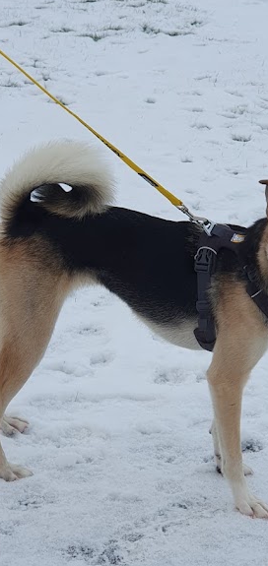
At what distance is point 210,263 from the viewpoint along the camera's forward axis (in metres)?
3.50

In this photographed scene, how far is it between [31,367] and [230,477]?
926 millimetres

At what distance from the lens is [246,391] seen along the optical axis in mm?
4280

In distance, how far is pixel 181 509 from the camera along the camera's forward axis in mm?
3461

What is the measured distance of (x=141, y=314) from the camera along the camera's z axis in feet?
12.1

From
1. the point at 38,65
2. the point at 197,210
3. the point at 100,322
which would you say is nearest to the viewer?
the point at 100,322

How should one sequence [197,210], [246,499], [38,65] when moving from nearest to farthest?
[246,499], [197,210], [38,65]

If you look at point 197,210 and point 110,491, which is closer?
point 110,491

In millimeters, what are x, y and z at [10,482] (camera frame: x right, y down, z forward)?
(-509, 820, 3613)

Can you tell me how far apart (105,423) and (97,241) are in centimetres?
91

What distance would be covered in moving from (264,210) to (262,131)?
1505 millimetres

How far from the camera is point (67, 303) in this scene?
514 centimetres

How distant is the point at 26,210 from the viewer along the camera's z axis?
11.9 ft

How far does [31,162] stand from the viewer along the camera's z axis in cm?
345

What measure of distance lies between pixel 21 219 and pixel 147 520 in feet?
4.27

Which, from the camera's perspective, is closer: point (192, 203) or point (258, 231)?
point (258, 231)

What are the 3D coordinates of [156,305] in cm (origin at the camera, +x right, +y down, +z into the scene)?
(9, 9, 362)

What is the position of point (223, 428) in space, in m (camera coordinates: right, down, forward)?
(0.35, 0.57, 3.46)

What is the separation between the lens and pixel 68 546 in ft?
10.6

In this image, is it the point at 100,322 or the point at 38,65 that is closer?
the point at 100,322

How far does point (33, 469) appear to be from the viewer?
3.71 metres

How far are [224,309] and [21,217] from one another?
90cm

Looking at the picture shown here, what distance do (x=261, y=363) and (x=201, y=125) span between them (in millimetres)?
3253
